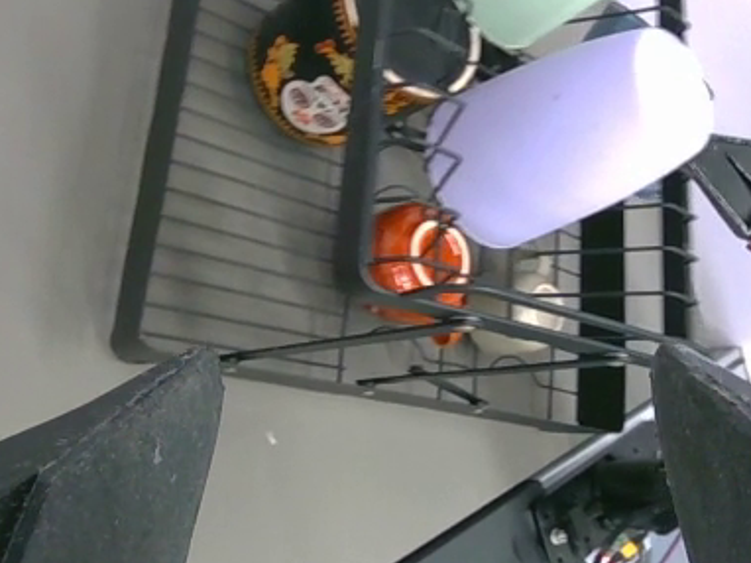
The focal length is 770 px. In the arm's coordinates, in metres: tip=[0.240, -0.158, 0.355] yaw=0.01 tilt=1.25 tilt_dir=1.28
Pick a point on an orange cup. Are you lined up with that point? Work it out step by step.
Orange cup: pixel (421, 250)
Going straight down, the gripper lands at: (14, 430)
Offset right in the picture ≈ 0.206 m
Offset up in the picture ≈ 0.117 m
Picture right, in the arm's axes = (cos(yaw), sin(yaw)) = (cos(0.01), sin(0.01)) = (1.000, 0.010)
Picture up, in the arm's axes = (-sin(yaw), cos(yaw)) = (-0.010, 1.000)
Move = offset right × picture right + offset up × picture up = 0.206 × (1.000, 0.010) + 0.117 × (-0.010, 1.000) = (0.205, 0.119) m
New position = tip + move = (0.240, -0.158) + (0.205, 0.119) = (0.445, -0.039) m
Length of the move = √(0.205² + 0.119²) = 0.237 m
Lined up (within 0.02 m)? 0.237 ≥ 0.02, so no
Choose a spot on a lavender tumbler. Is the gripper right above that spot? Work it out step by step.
Lavender tumbler: pixel (578, 128)
Going straight down, the gripper lands at: (14, 430)
Offset right in the picture ≈ 0.124 m
Offset up in the picture ≈ 0.108 m
Picture right, in the arm's axes = (cos(yaw), sin(yaw)) = (cos(0.01), sin(0.01)) = (1.000, 0.010)
Picture up, in the arm's axes = (-sin(yaw), cos(yaw)) = (-0.010, 1.000)
Move = offset right × picture right + offset up × picture up = 0.124 × (1.000, 0.010) + 0.108 × (-0.010, 1.000) = (0.123, 0.109) m
New position = tip + move = (0.240, -0.158) + (0.123, 0.109) = (0.363, -0.049) m
Length of the move = √(0.123² + 0.109²) = 0.164 m
Lined up (within 0.02 m)? 0.164 ≥ 0.02, so no
